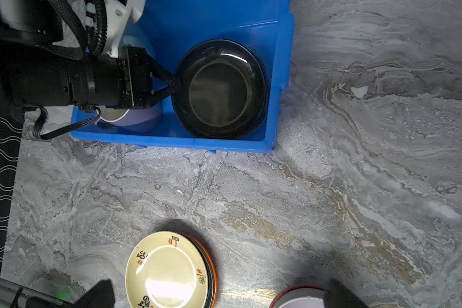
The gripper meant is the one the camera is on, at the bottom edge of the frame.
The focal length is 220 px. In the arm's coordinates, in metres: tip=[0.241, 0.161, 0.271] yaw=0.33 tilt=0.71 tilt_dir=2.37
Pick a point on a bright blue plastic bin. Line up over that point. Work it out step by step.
Bright blue plastic bin: pixel (191, 12)
Spot straight below the gripper: (276, 229)
Offset right in the picture ~ -0.124 m
Offset up in the picture ~ 0.352 m
Picture right, in the arm's axes = (cos(yaw), sin(yaw)) = (cos(0.33), sin(0.33)) = (0.946, 0.324)
Picture up, in the arm's axes = (-sin(yaw), cos(yaw)) = (-0.324, 0.946)
Move = offset right * picture right + offset up * picture up = -0.124 * (0.946, 0.324) + 0.352 * (-0.324, 0.946) = (-0.231, 0.293) m
Target = tip + move = (0.241, 0.161) + (-0.231, 0.293) = (0.010, 0.454) m
Distance to move = sqrt((-0.231)**2 + 0.293**2) = 0.373 m
Lined up before moving (within 0.02 m)? 0.373 >= 0.02, so no
